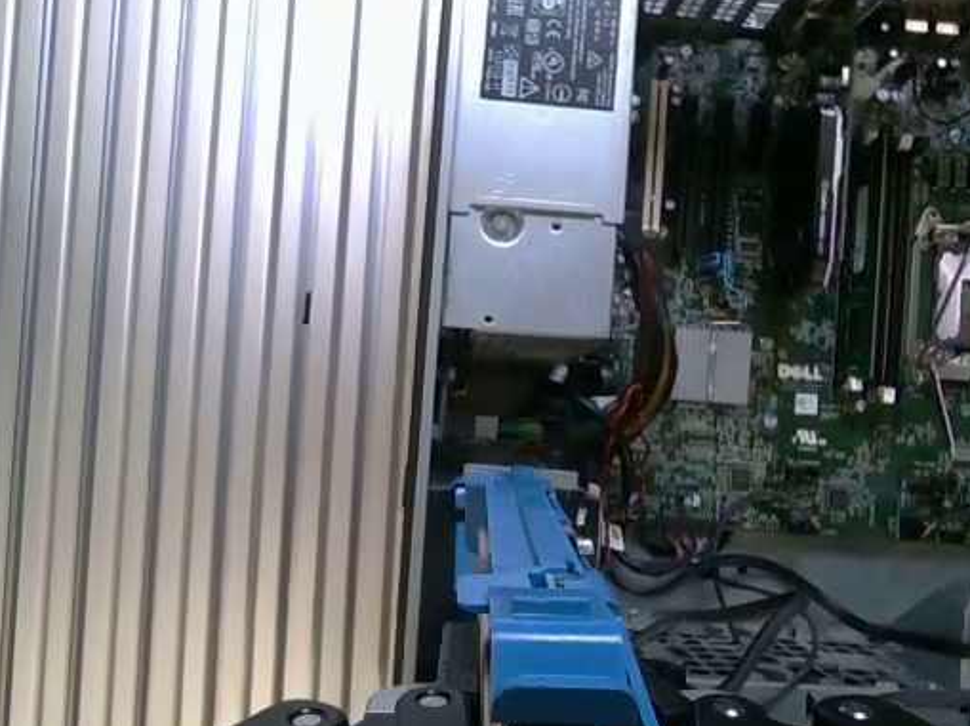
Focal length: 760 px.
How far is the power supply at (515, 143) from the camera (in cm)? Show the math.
True span: about 6.7 cm
Edges: (451, 139), (628, 150)
Span in pixels = sqrt((628 - 451)^2 + (150 - 139)^2) = 177 px
Depth = focal length * true span / span in pixels = 760 * 6.7 / 177 = 28.8 cm
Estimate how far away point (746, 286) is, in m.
0.43
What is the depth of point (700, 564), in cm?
43.4
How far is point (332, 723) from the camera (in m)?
0.10
